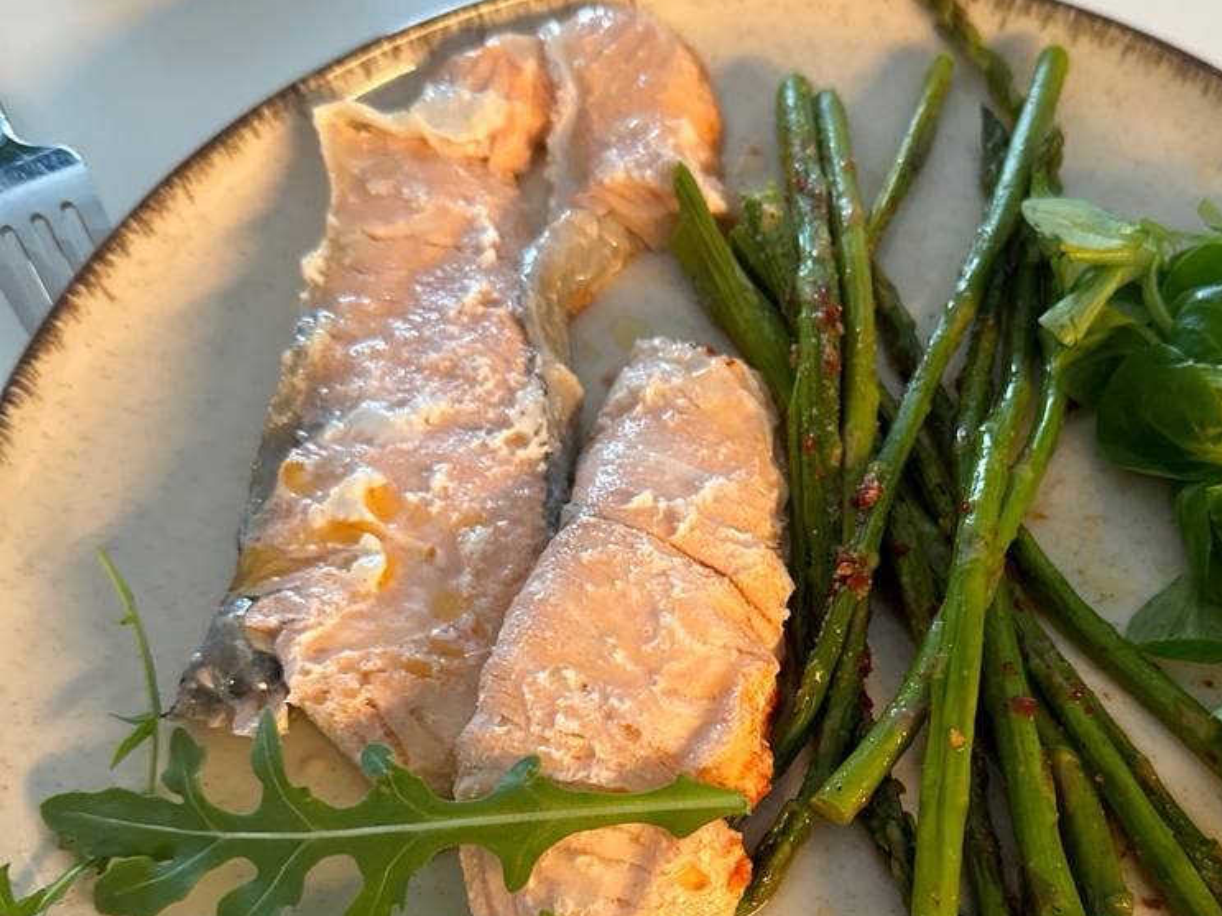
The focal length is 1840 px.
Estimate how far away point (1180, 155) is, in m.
0.362
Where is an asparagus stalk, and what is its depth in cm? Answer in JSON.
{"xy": [949, 790], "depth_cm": 29.7}
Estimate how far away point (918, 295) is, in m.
0.356
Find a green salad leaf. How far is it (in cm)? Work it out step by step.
Pixel: (321, 832)
Edges: (74, 852), (744, 808)
Apparent size = √((744 - 74)² + (852 - 808)²) = 671 px
Real size ≈ 10.1 cm
Distance from the camera = focal length × real size / apparent size = 1840 × 10.1 / 671 = 27.7 cm
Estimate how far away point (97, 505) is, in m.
0.323
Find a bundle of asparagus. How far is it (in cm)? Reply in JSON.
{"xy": [992, 642], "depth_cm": 31.3}
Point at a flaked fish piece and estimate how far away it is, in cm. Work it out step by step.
Pixel: (443, 379)
Edges: (310, 712), (601, 5)
Apparent size = √((601 - 310)² + (712 - 5)²) = 765 px
Real size ≈ 13.6 cm
Distance from the camera = focal length × real size / apparent size = 1840 × 13.6 / 765 = 32.7 cm
